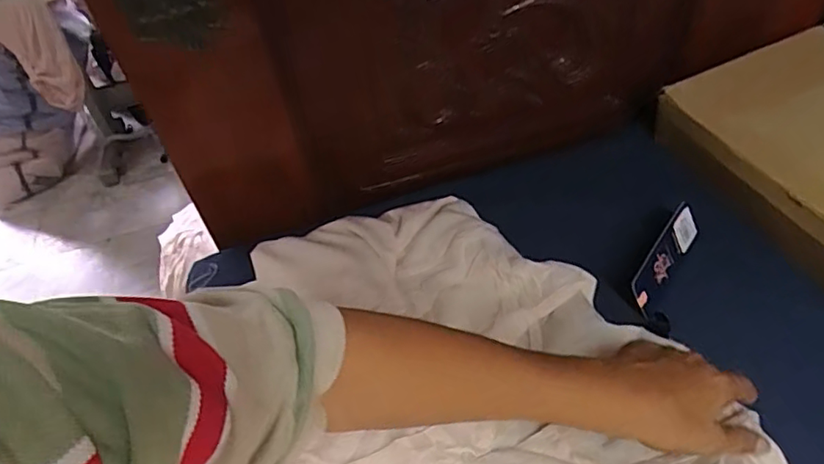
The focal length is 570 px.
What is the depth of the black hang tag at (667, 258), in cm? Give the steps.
Edge pixels: (692, 211), (637, 306)
Real size ≈ 10.0 cm
Size in pixels = sqrt((692 - 637)^2 + (306 - 211)^2) = 110 px
Depth = focal length * real size / size in pixels = 570 * 10.0 / 110 = 51.8 cm
